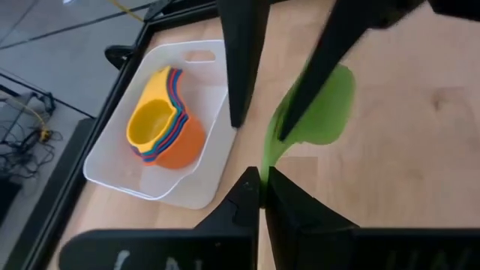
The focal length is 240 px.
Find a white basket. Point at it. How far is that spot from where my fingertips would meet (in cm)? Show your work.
Where the fingertips would meet: pixel (264, 179), depth: about 11.0 cm
White basket: pixel (184, 187), depth: about 22.9 cm
Forward = object depth - fingertip depth = 22.9 - 11.0 = 11.9 cm
Right of the fingertips: about -6.5 cm
Down from the fingertips: about 2.8 cm
Distance = sqrt(forward^2 + right^2 + down^2) = sqrt(11.9^2 + (-6.5)^2 + 2.8^2) = 13.8 cm
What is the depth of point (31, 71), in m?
2.84
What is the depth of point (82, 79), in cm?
230.0
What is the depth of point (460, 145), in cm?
21.7
